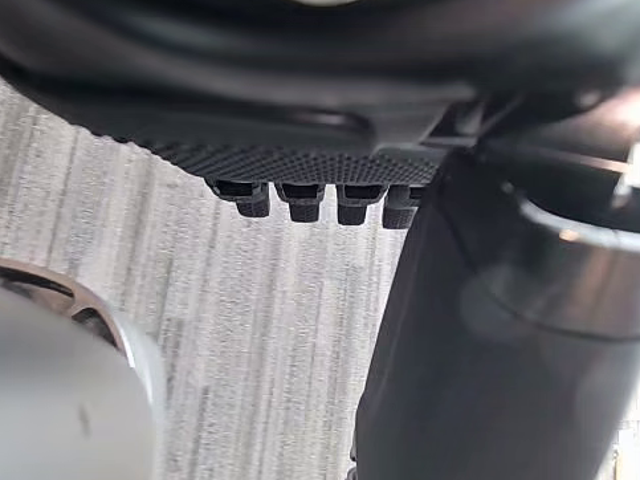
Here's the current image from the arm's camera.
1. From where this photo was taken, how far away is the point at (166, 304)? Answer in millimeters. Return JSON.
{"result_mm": 560}
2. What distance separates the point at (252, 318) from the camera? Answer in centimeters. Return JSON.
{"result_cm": 60.5}
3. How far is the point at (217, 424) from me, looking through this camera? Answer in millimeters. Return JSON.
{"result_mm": 562}
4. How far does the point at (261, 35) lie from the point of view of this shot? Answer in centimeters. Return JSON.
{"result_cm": 4.6}
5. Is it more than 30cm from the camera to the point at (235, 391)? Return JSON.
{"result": true}
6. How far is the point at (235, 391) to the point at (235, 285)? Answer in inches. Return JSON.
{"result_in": 6.2}
